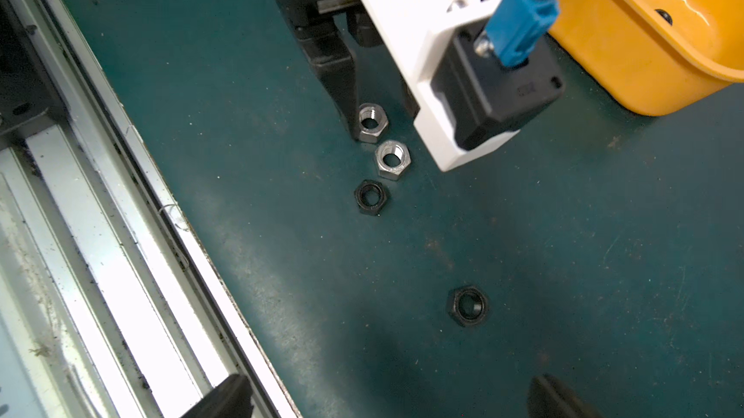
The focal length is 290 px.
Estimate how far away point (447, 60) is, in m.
0.094
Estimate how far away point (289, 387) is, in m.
0.180
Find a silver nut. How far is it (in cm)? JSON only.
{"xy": [395, 148], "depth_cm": 21.8}
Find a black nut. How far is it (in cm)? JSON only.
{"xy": [467, 306], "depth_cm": 20.3}
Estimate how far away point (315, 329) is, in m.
0.190
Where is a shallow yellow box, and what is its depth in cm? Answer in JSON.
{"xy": [659, 66], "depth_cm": 21.4}
